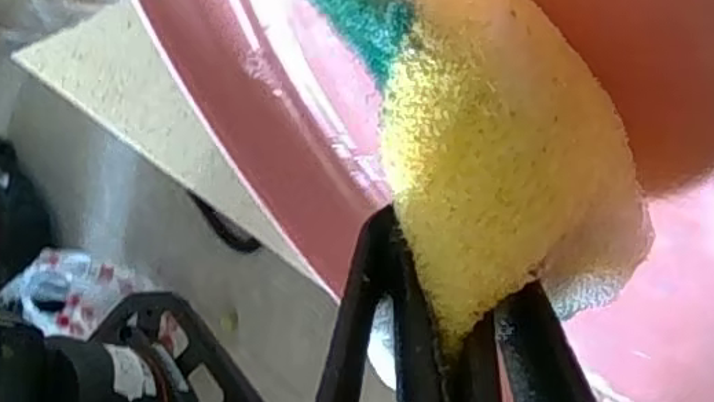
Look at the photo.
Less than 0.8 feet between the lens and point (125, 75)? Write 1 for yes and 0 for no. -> 0
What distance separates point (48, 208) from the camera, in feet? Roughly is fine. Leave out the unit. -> 8
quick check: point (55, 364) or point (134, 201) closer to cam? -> point (55, 364)
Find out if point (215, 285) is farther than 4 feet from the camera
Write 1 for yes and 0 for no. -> 1
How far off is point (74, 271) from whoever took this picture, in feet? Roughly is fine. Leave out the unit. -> 7
